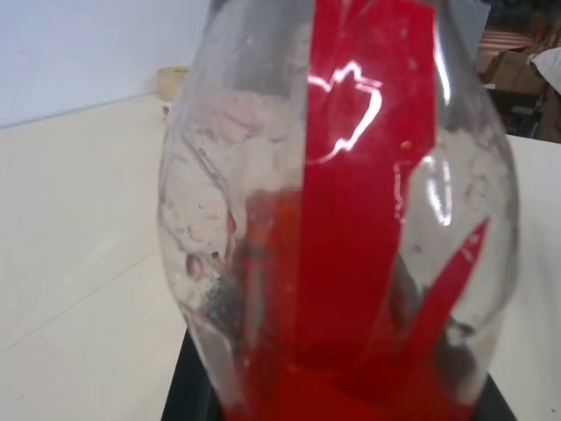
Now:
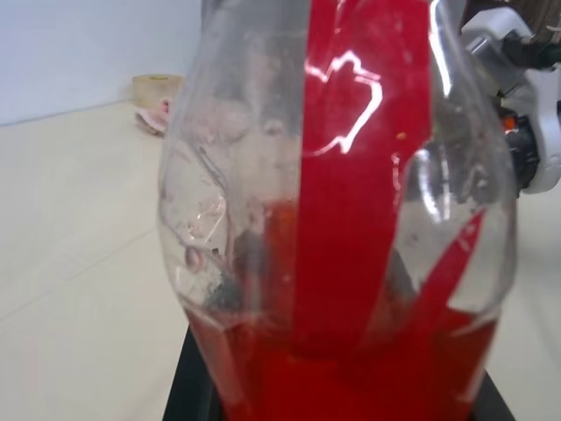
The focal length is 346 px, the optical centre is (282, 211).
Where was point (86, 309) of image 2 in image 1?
[126, 298]
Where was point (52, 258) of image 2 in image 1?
[91, 249]
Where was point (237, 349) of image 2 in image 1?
on the gripper
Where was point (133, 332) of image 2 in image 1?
[172, 321]
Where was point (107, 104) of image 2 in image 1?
[133, 98]
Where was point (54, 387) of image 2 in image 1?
[102, 371]
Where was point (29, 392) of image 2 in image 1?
[80, 375]
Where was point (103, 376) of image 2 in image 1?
[147, 362]
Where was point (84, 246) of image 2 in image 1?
[120, 237]
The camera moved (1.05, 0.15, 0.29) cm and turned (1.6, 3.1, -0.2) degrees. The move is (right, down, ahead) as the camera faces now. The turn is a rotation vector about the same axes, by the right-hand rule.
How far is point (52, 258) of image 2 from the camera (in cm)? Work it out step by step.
Match in image 1: (91, 249)
Lens distortion: too large to triangulate
Estimated depth ≈ 28.2 cm
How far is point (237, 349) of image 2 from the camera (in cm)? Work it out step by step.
Match in image 1: it moves with the camera, so can't triangulate
Estimated depth ≈ 6.3 cm
